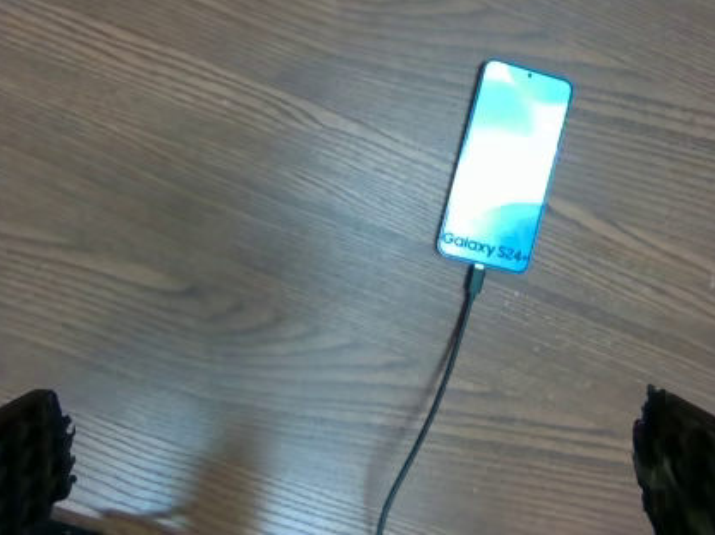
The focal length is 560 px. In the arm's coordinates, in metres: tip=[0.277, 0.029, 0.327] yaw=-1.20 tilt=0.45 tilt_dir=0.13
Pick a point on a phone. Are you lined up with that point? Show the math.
Phone: pixel (520, 98)
Spot straight below the gripper: (286, 264)
Error right in the picture ≈ 0.180 m
Error up in the picture ≈ 0.129 m
Picture right, in the arm's axes = (cos(yaw), sin(yaw)) = (cos(-1.20), sin(-1.20)) = (0.362, -0.932)
Picture up, in the arm's axes = (-sin(yaw), cos(yaw)) = (0.932, 0.362)
Move = error right × picture right + error up × picture up = 0.180 × (0.362, -0.932) + 0.129 × (0.932, 0.362) = (0.185, -0.121) m
Target = tip + move = (0.277, 0.029) + (0.185, -0.121) = (0.462, -0.092) m
Length of the move = √(0.185² + (-0.121)²) = 0.221 m
Lined up (within 0.02 m)? 0.221 ≥ 0.02, so no
